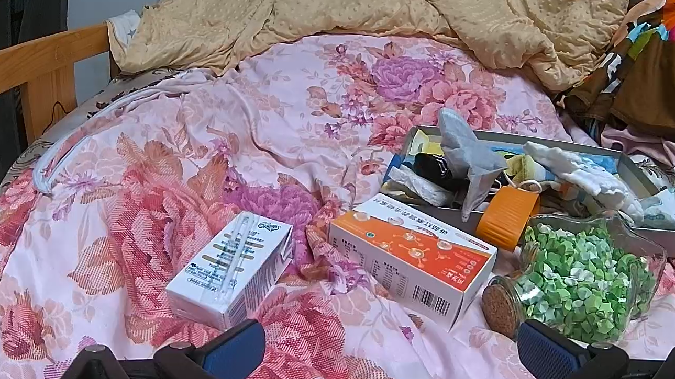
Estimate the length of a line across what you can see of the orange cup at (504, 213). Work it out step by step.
Physical span ≈ 4.0 cm
Edges: (488, 205), (525, 225)
Span in the image = √((525 - 488)² + (225 - 205)²) = 42 px
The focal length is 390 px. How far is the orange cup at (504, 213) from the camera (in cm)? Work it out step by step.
Depth = focal length × physical span / span in the image = 390 × 4.0 / 42 = 37.1 cm
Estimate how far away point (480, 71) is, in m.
0.72
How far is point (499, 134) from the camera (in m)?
0.59
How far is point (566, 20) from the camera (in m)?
0.71
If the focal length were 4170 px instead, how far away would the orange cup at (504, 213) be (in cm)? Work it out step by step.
Depth = focal length × physical span / span in the image = 4170 × 4.0 / 42 = 397.1 cm
